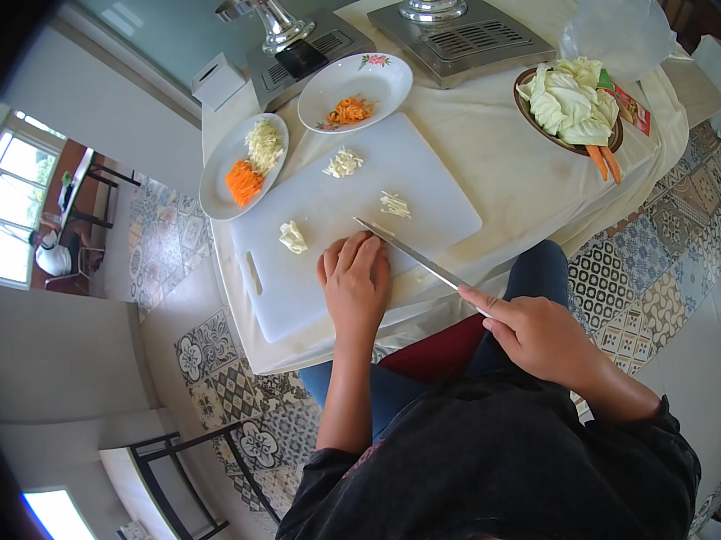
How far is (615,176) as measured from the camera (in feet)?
0.683

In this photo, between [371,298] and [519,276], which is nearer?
[371,298]

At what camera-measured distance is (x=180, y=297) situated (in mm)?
1562

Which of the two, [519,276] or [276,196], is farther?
[519,276]

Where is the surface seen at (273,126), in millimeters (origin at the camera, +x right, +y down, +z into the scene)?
(-168, -267, 453)

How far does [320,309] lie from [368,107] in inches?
13.09

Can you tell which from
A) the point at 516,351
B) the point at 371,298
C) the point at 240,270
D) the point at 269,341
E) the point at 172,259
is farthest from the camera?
the point at 172,259

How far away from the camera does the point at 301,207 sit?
16.16 inches

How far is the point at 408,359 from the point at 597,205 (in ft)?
1.830

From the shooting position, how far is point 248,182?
1.420 feet

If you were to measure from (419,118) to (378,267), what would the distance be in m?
0.245

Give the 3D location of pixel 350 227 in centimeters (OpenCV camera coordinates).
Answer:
(-1.4, -5.7, 37.5)

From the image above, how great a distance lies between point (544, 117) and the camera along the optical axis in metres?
0.265

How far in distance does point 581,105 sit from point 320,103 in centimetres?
41.9

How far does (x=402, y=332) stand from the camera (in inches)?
39.99

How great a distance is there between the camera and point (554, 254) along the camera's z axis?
1.678 ft

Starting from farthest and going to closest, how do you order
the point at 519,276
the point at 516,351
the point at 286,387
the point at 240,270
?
the point at 286,387 > the point at 519,276 > the point at 240,270 > the point at 516,351

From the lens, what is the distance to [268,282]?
41.1 cm

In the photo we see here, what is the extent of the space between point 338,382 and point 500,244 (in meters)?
0.278

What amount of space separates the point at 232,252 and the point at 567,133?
55.4 centimetres

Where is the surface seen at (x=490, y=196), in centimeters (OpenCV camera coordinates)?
(17.1, -10.0, 33.3)

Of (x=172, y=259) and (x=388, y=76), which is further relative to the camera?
(x=172, y=259)

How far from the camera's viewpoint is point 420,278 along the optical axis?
348 mm
